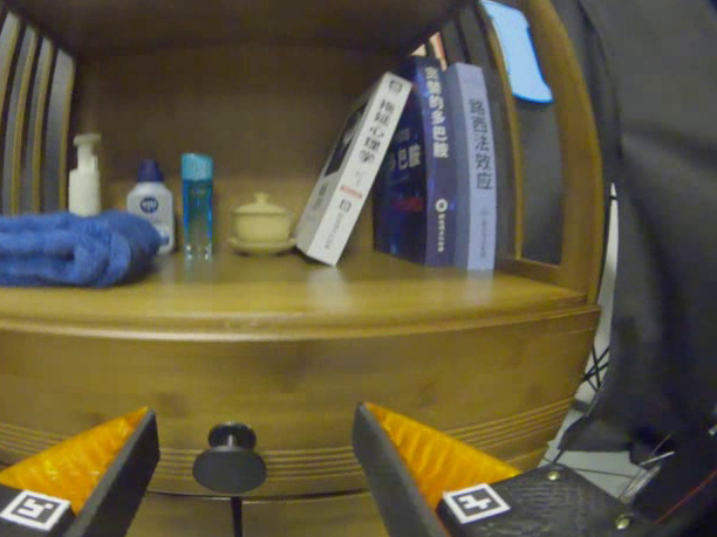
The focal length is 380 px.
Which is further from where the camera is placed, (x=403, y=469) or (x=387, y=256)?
(x=387, y=256)

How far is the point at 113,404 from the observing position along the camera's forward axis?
174 mm

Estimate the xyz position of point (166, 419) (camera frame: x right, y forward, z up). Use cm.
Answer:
(-10.4, 18.4, -10.1)

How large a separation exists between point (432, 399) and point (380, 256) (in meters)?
0.277

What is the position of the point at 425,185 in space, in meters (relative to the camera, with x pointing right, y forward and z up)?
(0.075, 0.400, 0.100)

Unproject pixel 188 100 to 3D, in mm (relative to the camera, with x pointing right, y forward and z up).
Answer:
(-235, 475, 291)

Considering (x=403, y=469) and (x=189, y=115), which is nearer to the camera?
(x=403, y=469)

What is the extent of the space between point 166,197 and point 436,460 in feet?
1.484

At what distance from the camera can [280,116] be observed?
519 mm

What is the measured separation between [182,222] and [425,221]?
1.035 feet

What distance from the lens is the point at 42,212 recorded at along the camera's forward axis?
35.9 centimetres

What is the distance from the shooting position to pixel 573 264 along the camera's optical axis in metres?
0.285

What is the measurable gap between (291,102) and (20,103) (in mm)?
380

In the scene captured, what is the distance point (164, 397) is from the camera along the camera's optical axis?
18.2cm

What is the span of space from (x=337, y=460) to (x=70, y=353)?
17.9 cm

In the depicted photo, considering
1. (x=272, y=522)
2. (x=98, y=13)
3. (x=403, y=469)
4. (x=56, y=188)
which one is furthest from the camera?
(x=56, y=188)

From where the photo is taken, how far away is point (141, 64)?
1.447 ft

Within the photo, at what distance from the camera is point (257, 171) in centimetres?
52.0

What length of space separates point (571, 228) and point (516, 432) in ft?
0.613

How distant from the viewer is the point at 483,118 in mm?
372

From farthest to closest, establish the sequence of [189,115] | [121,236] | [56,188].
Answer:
[189,115] > [56,188] > [121,236]

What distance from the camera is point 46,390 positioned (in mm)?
162
